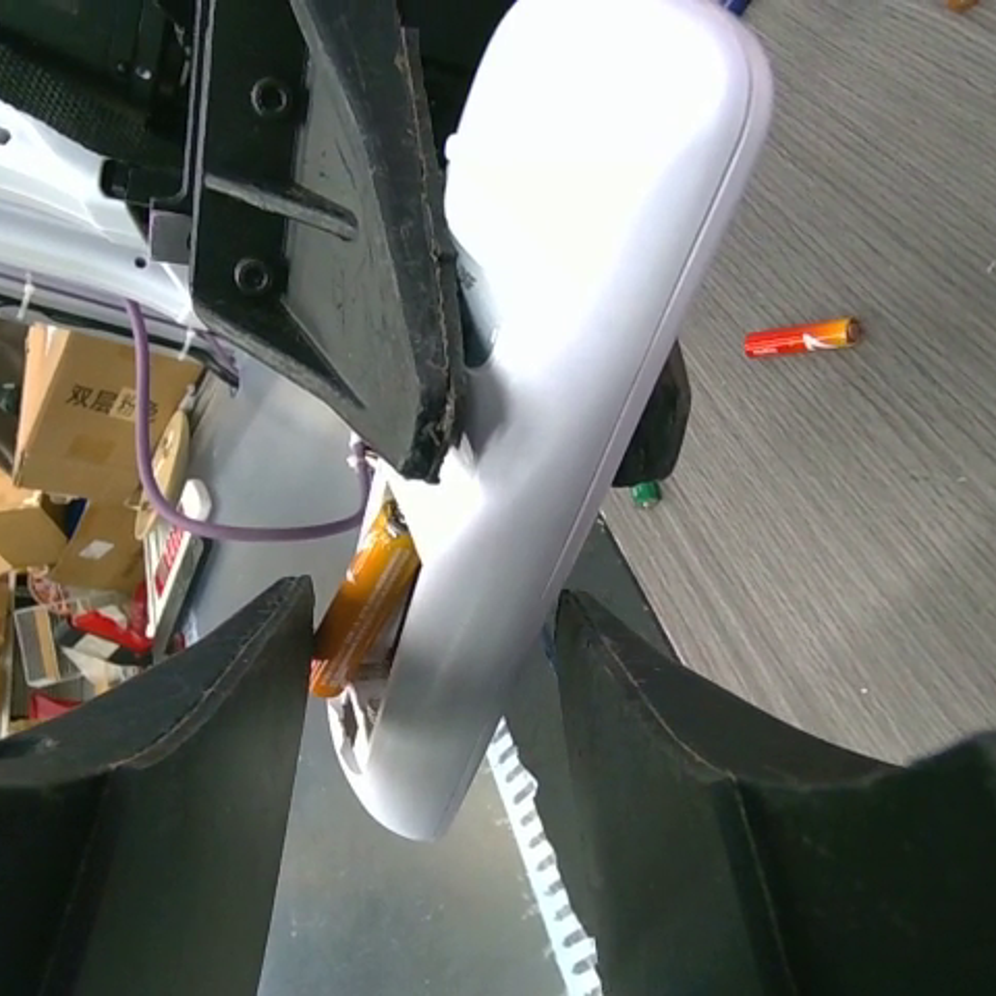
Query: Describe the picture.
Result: Black gripper jaws hold a white handheld device with an orange battery in its open compartment, above a grey wood-grain surface, with cardboard boxes and clutter in the background.
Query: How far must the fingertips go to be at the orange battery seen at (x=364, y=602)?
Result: 1.7 centimeters.
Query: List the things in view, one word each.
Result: Gripper, device, batteries, cable, boxes, table
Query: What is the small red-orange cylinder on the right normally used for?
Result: It is normally used to power small electronic devices.
